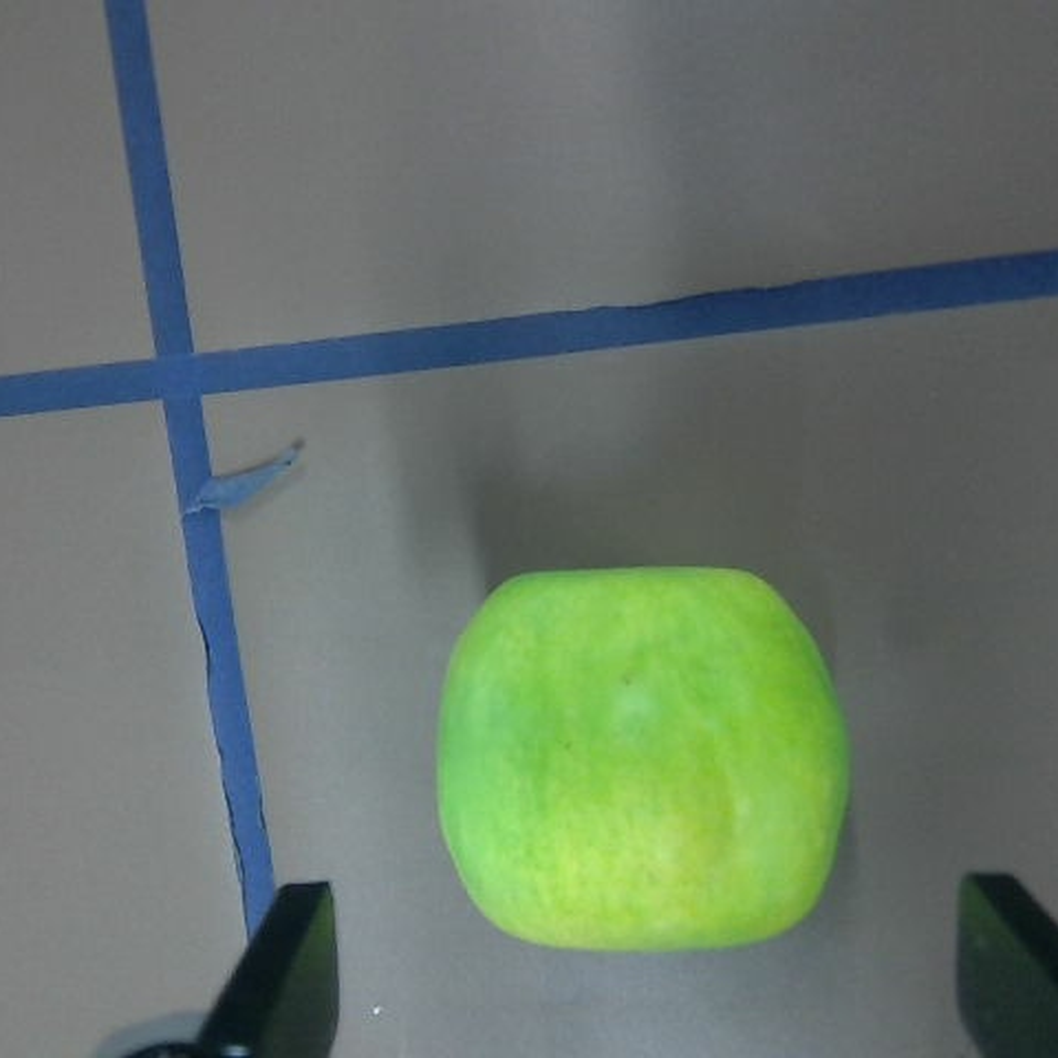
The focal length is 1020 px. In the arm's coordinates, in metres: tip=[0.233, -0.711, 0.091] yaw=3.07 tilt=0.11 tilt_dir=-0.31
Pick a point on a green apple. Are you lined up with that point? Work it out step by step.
Green apple: pixel (640, 757)
Where the gripper would land: (643, 862)
Gap right in the image ≈ 0.000 m
Gap up in the image ≈ 0.017 m
Image right, in the arm's axes = (cos(yaw), sin(yaw)) = (cos(3.07), sin(3.07)) = (-0.997, 0.072)
Image up, in the arm's axes = (-sin(yaw), cos(yaw)) = (-0.072, -0.997)
Move = gap right × image right + gap up × image up = 0.000 × (-0.997, 0.072) + 0.017 × (-0.072, -0.997) = (-0.001, -0.017) m
Goal = tip + move = (0.233, -0.711) + (-0.001, -0.017) = (0.232, -0.728) m
Length of the move = √((-0.001)² + (-0.017)²) = 0.017 m
Lined up (within 0.02 m)? 0.017 < 0.02, so yes
